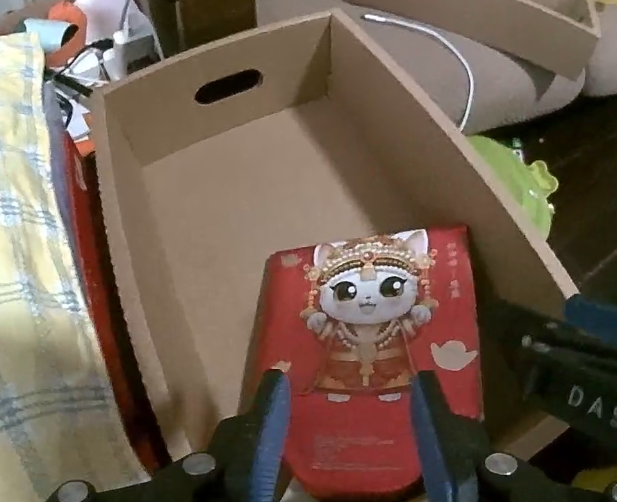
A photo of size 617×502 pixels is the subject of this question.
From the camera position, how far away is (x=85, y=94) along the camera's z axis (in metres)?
0.49

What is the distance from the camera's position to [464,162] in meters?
0.27

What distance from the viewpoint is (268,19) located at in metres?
0.54

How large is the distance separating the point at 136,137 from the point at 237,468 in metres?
0.38

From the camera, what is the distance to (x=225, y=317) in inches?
13.42

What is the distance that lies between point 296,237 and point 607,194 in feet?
3.19

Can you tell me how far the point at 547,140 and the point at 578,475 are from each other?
85.1 centimetres

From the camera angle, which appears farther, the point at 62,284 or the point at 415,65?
the point at 415,65

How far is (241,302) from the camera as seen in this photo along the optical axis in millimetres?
346

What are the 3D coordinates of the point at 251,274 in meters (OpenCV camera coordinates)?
(-0.048, 0.019, 0.358)

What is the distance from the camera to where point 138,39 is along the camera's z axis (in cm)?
45.6

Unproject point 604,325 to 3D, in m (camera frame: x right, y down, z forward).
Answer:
(0.152, 0.037, 0.180)

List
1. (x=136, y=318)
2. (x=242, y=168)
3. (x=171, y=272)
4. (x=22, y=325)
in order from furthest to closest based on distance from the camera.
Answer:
(x=242, y=168) > (x=171, y=272) > (x=136, y=318) > (x=22, y=325)

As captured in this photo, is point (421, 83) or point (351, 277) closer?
point (351, 277)

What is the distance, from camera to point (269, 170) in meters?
0.41

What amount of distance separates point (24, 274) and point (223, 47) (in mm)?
284

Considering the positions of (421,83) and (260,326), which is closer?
(260,326)

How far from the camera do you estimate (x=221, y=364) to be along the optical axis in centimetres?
32.1

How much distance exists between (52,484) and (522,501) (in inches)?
5.18

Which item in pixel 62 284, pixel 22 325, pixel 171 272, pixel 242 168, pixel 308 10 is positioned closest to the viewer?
pixel 22 325

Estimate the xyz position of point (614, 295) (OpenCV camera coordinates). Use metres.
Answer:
(0.678, 0.092, 0.772)

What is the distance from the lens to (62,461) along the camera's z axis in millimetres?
114

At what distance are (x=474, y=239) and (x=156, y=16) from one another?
1.312ft
